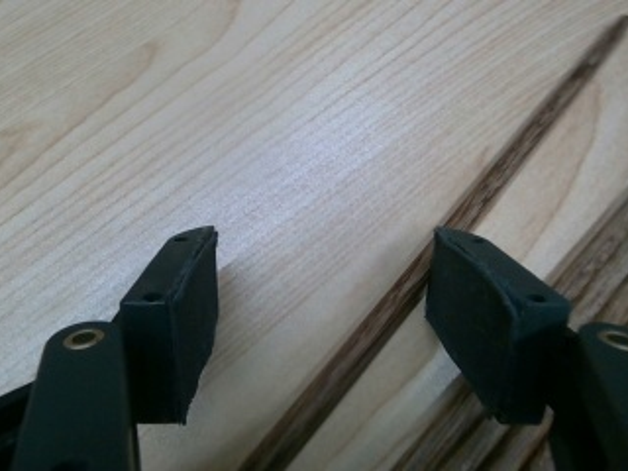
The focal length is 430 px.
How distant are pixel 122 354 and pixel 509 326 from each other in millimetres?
59

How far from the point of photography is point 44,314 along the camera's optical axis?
0.10 metres

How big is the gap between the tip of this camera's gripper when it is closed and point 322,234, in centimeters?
0.8

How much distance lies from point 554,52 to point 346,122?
0.243ft

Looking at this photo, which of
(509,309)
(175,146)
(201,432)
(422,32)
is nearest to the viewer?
(509,309)

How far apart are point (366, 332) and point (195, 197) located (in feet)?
0.19

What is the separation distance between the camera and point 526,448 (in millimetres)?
95

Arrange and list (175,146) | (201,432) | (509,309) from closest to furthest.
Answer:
(509,309) < (201,432) < (175,146)

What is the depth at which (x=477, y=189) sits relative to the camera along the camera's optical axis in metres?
0.12

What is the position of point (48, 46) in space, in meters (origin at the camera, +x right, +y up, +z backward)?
(-0.086, 0.061, -0.131)

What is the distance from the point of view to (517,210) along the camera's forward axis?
121 mm

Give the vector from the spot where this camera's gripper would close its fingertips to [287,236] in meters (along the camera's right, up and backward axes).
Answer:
(-0.008, 0.007, 0.000)

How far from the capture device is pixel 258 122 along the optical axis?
0.13 meters

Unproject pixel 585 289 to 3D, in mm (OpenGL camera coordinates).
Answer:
(67, -13, -110)

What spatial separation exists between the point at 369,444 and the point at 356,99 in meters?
0.10

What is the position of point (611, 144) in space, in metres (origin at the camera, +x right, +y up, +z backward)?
(0.087, 0.027, -0.131)

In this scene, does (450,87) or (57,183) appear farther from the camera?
(450,87)

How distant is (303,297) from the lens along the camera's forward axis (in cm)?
10.8

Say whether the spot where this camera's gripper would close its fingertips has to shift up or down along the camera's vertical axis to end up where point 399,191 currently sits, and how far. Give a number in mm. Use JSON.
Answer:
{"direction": "up", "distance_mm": 20}

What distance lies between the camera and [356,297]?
0.359ft

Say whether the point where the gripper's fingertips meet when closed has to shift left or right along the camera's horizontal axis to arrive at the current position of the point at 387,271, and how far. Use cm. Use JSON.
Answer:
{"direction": "right", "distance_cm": 1.8}

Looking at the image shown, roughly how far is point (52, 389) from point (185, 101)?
0.314ft

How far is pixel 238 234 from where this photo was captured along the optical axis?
0.371ft

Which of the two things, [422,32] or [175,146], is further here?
[422,32]

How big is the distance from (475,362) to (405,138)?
0.233 ft

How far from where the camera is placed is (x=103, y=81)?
12.7 centimetres
